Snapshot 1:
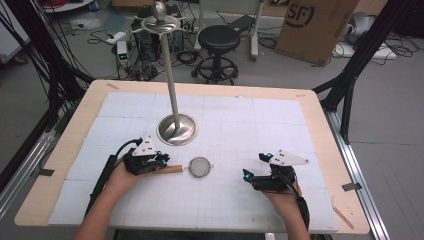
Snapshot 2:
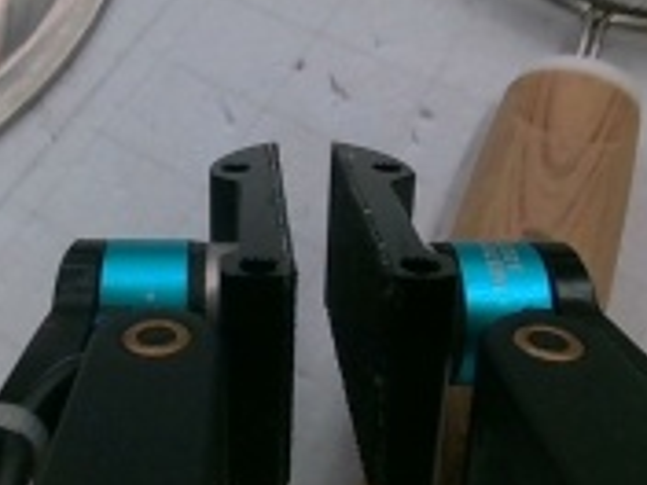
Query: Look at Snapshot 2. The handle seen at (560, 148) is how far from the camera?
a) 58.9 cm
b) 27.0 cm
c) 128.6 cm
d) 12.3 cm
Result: d
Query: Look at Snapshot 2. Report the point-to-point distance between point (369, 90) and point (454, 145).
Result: 1.9 cm
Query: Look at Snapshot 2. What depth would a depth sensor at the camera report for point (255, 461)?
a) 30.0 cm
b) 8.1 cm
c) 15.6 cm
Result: b
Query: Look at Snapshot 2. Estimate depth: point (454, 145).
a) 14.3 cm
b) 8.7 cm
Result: a
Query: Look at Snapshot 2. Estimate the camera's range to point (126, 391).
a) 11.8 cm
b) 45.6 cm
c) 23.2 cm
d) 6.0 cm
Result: d
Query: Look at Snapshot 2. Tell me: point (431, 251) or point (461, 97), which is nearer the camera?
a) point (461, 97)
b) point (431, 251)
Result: b
